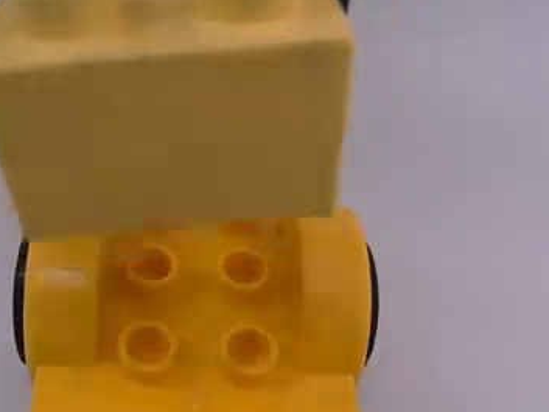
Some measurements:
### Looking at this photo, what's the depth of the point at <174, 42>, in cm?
~5.4 cm

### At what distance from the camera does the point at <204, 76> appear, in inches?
~2.2 in

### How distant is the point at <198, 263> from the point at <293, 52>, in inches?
~2.0 in

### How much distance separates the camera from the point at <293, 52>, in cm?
~5.5 cm

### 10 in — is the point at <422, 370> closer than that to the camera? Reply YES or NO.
YES

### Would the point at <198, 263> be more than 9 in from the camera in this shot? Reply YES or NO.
NO

